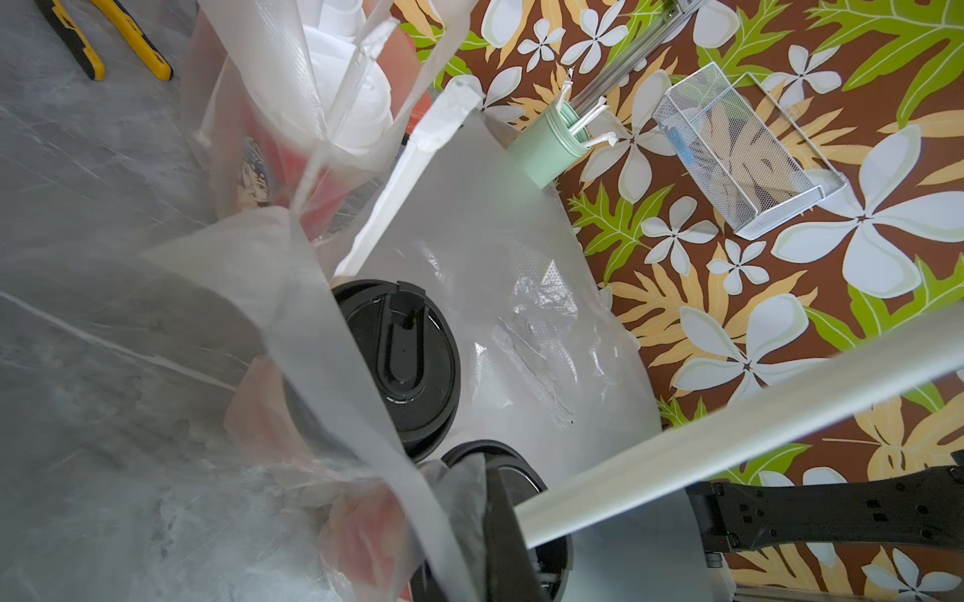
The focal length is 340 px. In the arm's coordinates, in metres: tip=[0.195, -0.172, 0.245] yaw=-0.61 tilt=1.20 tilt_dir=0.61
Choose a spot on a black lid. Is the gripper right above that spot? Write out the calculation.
Black lid: pixel (396, 322)
Going straight down, the gripper lands at: (266, 522)
Gap right in the image ≈ -0.010 m (measured in the arm's xy plane; from this camera angle, the point appears right of the landing spot)
Gap up in the image ≈ 0.069 m
Image right, in the arm's axes = (cos(yaw), sin(yaw)) = (cos(-0.61), sin(-0.61)) = (0.820, -0.573)
Image up, in the arm's axes = (-sin(yaw), cos(yaw)) = (0.573, 0.820)
Move = gap right * image right + gap up * image up = -0.010 * (0.820, -0.573) + 0.069 * (0.573, 0.820) = (0.031, 0.062) m
Goal = tip + move = (0.195, -0.172) + (0.031, 0.062) = (0.226, -0.110) m
Length of the move = sqrt(0.031^2 + 0.062^2) = 0.069 m
Lined up (within 0.02 m)? 0.069 >= 0.02, so no
